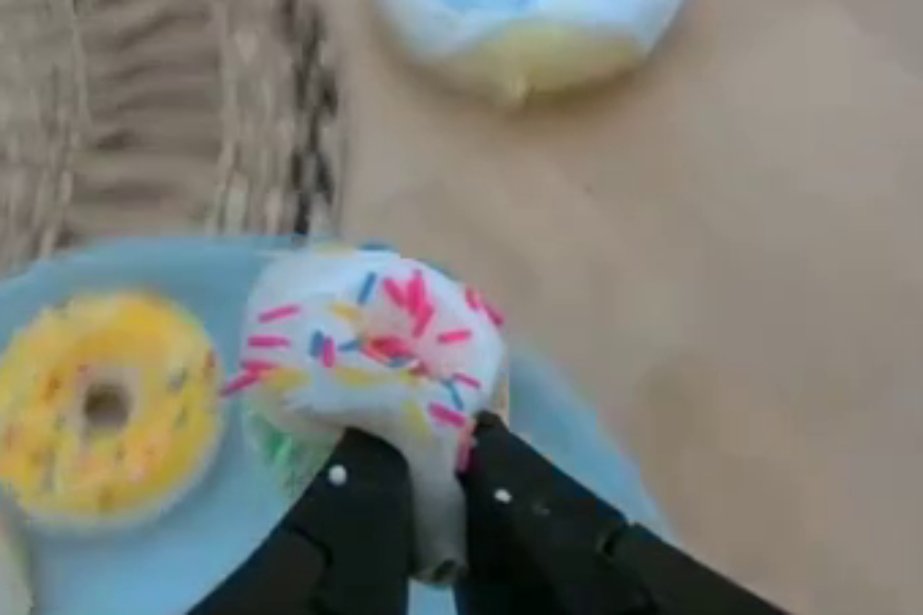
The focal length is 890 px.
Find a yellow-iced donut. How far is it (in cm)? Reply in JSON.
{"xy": [107, 371], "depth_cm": 17.9}
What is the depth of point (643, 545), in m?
0.07
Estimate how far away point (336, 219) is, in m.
0.22
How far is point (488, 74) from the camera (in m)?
0.22
